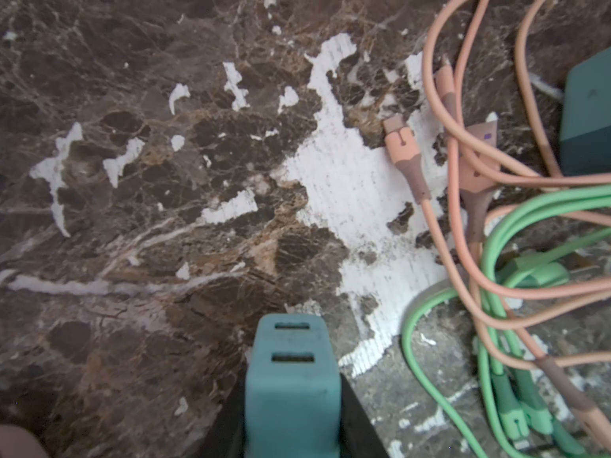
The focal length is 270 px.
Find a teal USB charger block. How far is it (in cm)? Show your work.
Pixel: (293, 386)
Edge pixels: (245, 393), (341, 395)
Size in pixels = √((341 − 245)² + (395 − 393)²) = 96 px
Real size ≈ 2.5 cm
Depth = focal length × real size ÷ size in pixels = 270 × 2.5 ÷ 96 = 7.0 cm
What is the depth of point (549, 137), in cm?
12.7
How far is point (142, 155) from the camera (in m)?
0.112
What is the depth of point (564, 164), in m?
0.122
